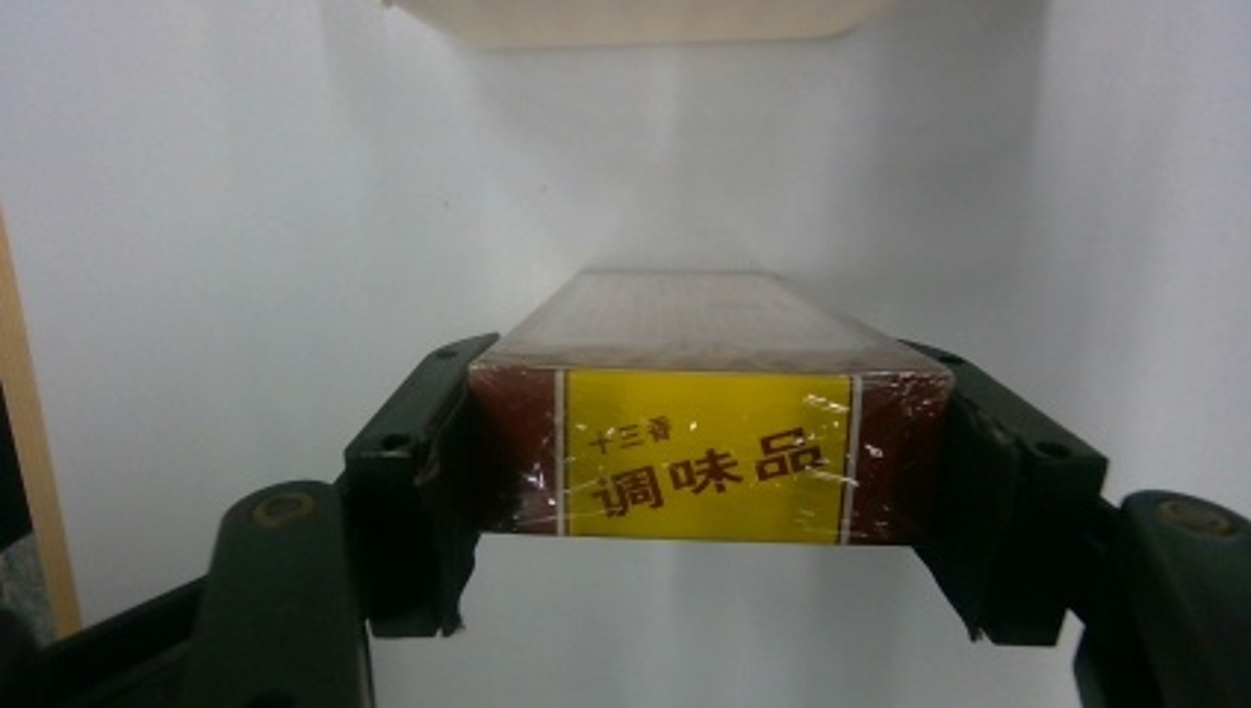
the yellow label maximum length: 1.3 in
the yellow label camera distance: 3.0 in
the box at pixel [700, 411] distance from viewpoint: 3.0 in
